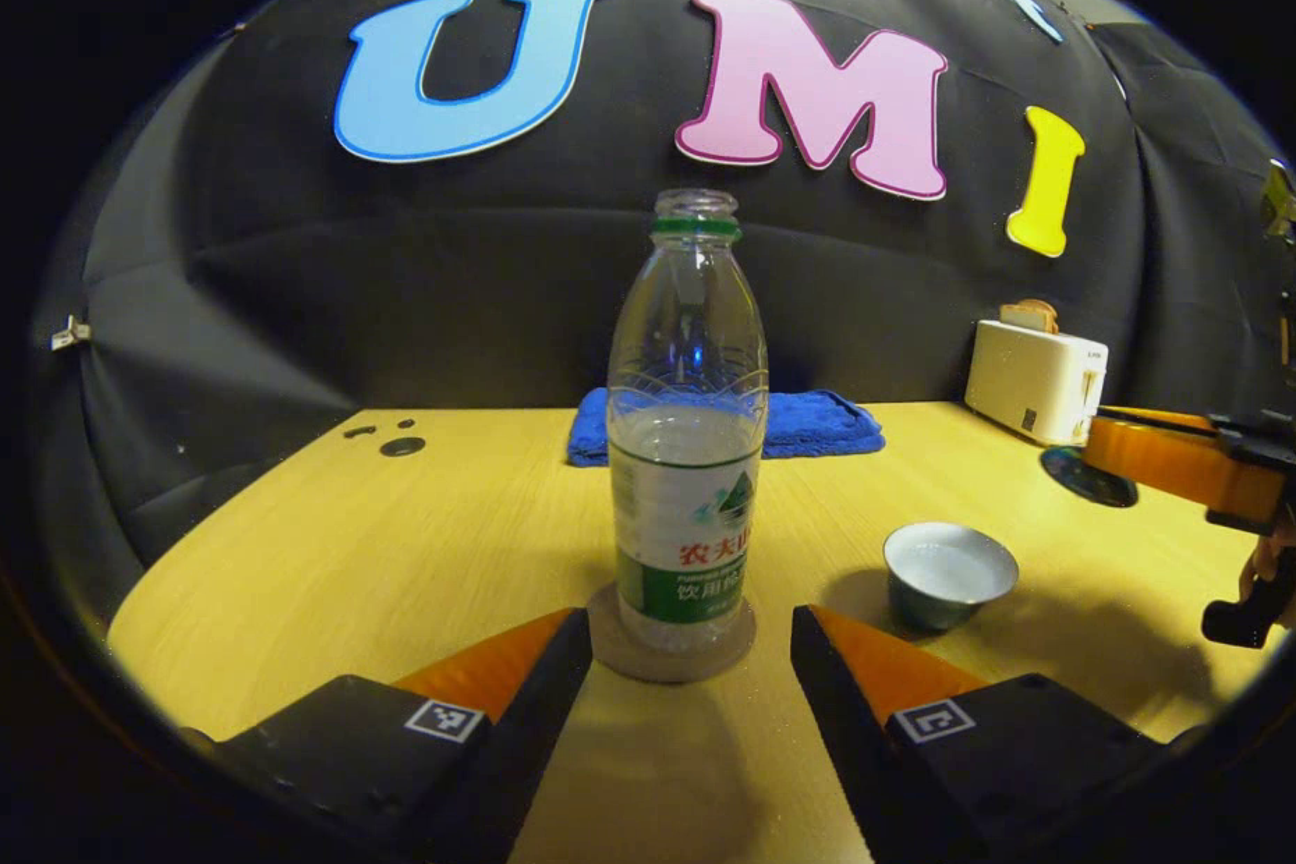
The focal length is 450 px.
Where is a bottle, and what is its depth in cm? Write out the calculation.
Location: (687, 422)
Edges: (607, 431), (764, 441)
Size in the image = √((764 - 607)² + (441 - 431)²) = 157 px
Physical size ≈ 5.7 cm
Depth = focal length · physical size / size in the image = 450 · 5.7 / 157 = 16.3 cm
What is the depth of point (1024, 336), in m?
0.495
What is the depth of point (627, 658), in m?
0.189
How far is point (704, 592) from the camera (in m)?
0.179
